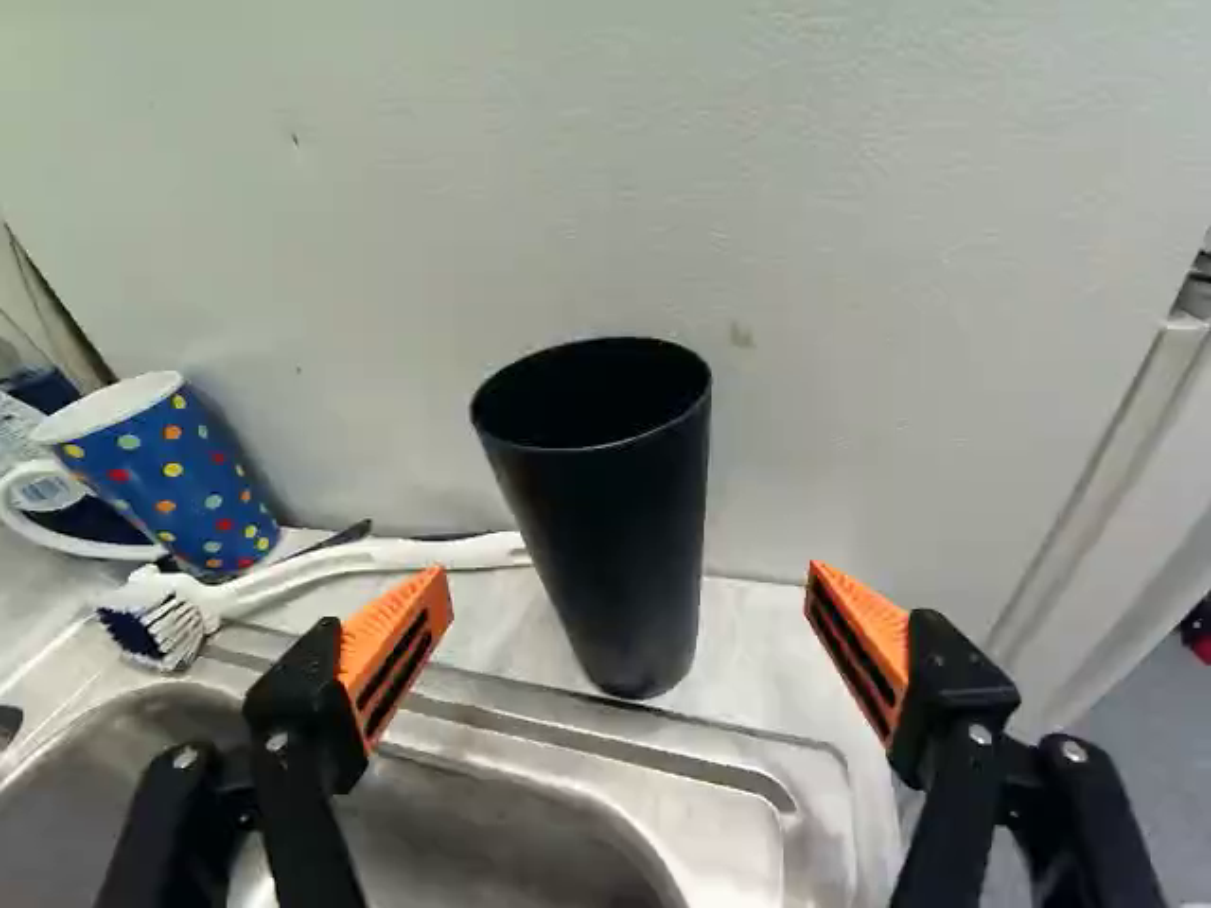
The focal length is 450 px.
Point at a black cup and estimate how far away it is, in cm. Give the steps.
Position in the image: (595, 426)
Opposite edges: (579, 658), (594, 339)
Apparent size = sqrt((594 - 579)**2 + (658 - 339)**2) = 319 px
True size ~ 15.5 cm
Depth = focal length * true size / apparent size = 450 * 15.5 / 319 = 21.9 cm
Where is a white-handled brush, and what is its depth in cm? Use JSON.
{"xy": [161, 615], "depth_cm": 27.0}
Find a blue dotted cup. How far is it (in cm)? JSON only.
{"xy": [140, 445], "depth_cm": 27.9}
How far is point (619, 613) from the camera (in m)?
0.190
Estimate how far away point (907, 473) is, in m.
0.224
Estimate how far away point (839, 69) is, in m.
0.146
